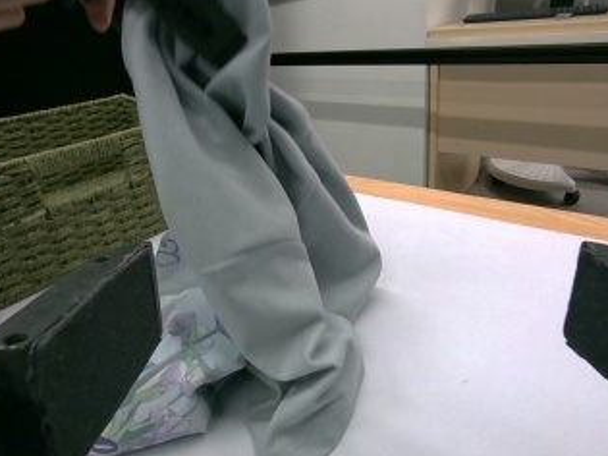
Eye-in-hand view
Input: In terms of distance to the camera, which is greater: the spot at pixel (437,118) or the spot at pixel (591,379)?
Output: the spot at pixel (437,118)
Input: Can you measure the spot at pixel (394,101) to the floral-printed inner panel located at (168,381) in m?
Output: 1.453 m
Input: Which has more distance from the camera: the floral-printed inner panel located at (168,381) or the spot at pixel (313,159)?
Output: the spot at pixel (313,159)
